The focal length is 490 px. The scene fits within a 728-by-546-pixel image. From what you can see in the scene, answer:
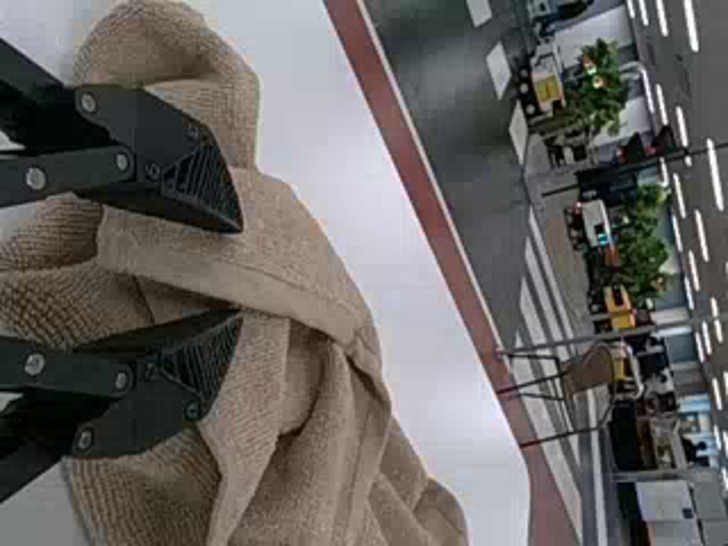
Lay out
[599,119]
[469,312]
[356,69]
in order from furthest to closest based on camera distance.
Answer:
[599,119] > [469,312] > [356,69]

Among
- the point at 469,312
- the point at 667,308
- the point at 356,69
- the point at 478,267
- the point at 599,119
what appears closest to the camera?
the point at 356,69

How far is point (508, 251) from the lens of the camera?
468.2cm

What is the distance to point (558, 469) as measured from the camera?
14.659ft

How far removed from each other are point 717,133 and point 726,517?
6.035m

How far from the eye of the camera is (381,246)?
1.560 ft

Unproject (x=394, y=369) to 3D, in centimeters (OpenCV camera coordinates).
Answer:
(2.9, 8.8, 44.8)

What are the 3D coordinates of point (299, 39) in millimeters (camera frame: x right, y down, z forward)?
(-54, -199, 424)

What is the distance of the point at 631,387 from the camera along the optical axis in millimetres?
8085

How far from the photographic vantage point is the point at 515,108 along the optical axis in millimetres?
7323

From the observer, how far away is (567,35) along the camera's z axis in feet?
34.046

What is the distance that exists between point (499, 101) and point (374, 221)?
6.458 metres

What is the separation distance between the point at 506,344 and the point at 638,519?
521.2 centimetres

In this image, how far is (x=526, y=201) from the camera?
633.1cm

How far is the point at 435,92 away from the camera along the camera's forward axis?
3.759 metres

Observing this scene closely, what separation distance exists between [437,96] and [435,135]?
19.89 inches

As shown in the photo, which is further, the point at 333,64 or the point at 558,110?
the point at 558,110

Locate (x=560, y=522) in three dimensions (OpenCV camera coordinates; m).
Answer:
(1.705, 2.162, 4.109)

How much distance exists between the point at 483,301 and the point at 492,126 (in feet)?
9.018

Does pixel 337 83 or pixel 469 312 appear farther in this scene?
pixel 469 312

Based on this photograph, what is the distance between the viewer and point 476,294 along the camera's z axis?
3.460 m

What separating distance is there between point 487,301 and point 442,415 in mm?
3302
